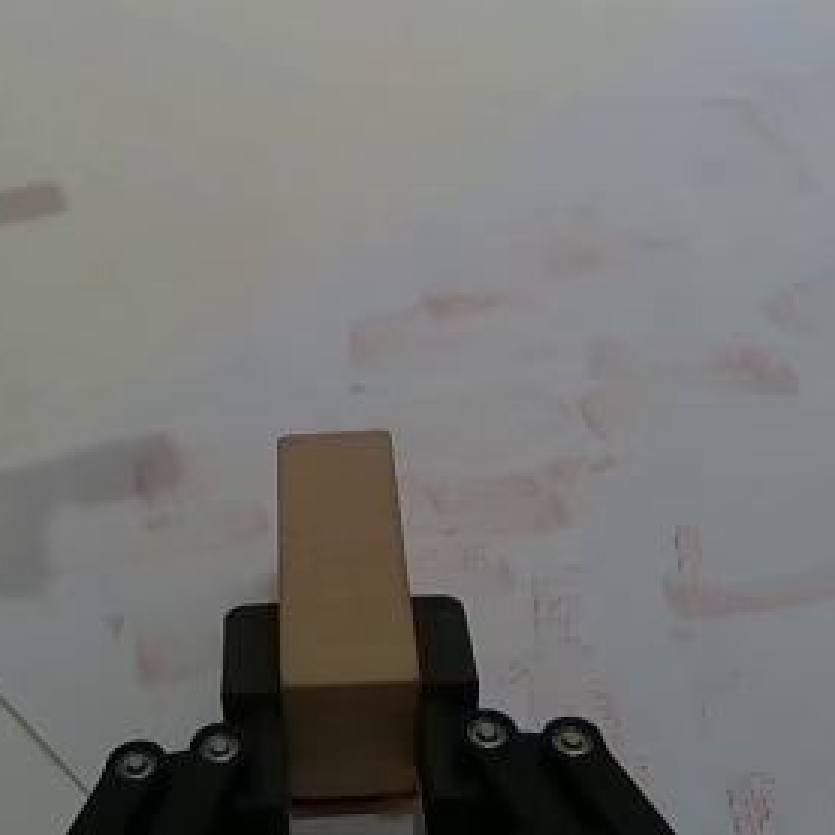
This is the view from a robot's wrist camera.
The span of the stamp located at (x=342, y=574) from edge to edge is 1.9 centimetres.
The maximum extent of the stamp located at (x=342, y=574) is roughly 5.3 centimetres.
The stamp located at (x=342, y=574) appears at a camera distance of 16.7 centimetres.
